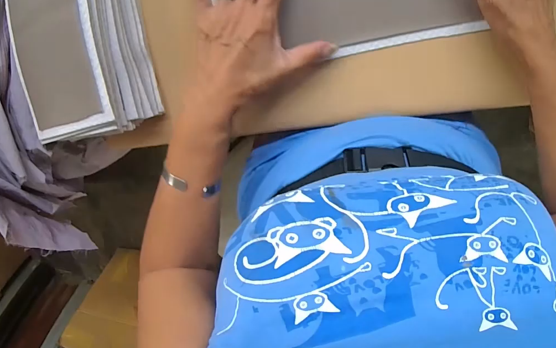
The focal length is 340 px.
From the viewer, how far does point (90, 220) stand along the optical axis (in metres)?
1.572

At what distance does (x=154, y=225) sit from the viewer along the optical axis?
0.298 m

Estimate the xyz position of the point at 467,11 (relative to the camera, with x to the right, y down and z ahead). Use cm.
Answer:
(17.0, -14.9, 25.0)

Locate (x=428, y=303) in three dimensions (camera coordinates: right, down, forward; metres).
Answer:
(0.078, 0.073, 0.163)

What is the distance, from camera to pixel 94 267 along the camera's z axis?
6.060 ft

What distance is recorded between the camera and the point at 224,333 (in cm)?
19.2

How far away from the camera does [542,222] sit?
0.584ft

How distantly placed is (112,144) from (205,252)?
19.3 cm

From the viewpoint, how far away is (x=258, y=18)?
0.823ft

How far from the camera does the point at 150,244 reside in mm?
300

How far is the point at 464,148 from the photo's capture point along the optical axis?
27.9cm

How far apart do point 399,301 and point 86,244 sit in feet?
1.348

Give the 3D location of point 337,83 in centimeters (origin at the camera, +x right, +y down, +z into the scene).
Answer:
(5.5, -8.5, 30.7)

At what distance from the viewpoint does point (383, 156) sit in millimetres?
263
